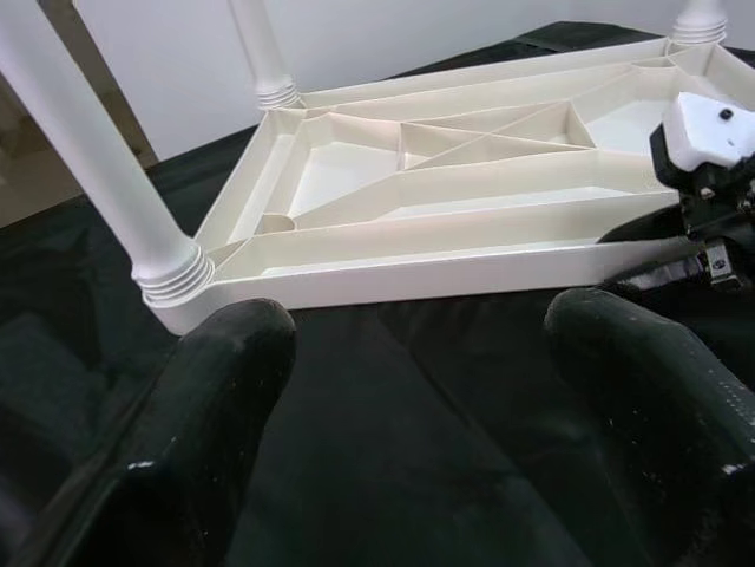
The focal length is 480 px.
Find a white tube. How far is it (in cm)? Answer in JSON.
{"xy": [276, 91], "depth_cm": 48.1}
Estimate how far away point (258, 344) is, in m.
0.079
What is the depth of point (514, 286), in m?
0.283
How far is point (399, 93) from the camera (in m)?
0.499
